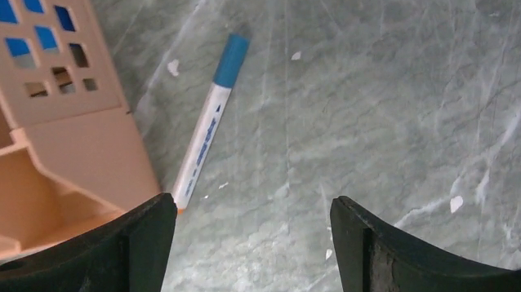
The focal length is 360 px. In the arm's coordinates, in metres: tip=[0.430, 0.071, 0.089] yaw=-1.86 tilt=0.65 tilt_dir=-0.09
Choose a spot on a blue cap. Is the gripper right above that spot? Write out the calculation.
Blue cap: at (237, 43)
Where the gripper would land: (276, 160)
Gap right in the picture: about -0.021 m
Gap up in the picture: about 0.071 m
Picture right, in the arm's axes = (cos(yaw), sin(yaw)) = (cos(-1.86), sin(-1.86)) = (-0.285, -0.958)
Picture up, in the arm's axes = (-sin(yaw), cos(yaw)) = (0.958, -0.285)
Move = gap right * picture right + gap up * picture up = -0.021 * (-0.285, -0.958) + 0.071 * (0.958, -0.285) = (0.074, 0.000) m
Goal = tip + move = (0.430, 0.071) + (0.074, 0.000) = (0.504, 0.071) m
Distance to move = sqrt(0.074^2 + 0.000^2) = 0.074 m
Lined up (within 0.02 m)? 0.074 >= 0.02, so no
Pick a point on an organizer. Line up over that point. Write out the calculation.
Organizer: at (6, 174)
Where the gripper would land: (276, 160)
Gap right in the picture: about -0.165 m
Gap up in the picture: about -0.005 m
Picture right, in the arm's axes = (cos(yaw), sin(yaw)) = (cos(-1.86), sin(-1.86)) = (-0.285, -0.958)
Picture up, in the arm's axes = (-sin(yaw), cos(yaw)) = (0.958, -0.285)
Move = gap right * picture right + gap up * picture up = -0.165 * (-0.285, -0.958) + (-0.005) * (0.958, -0.285) = (0.042, 0.159) m
Goal = tip + move = (0.430, 0.071) + (0.042, 0.159) = (0.472, 0.230) m
Distance to move = sqrt(0.042^2 + 0.159^2) = 0.164 m
Lined up before the move (within 0.02 m)? 0.164 >= 0.02, so no
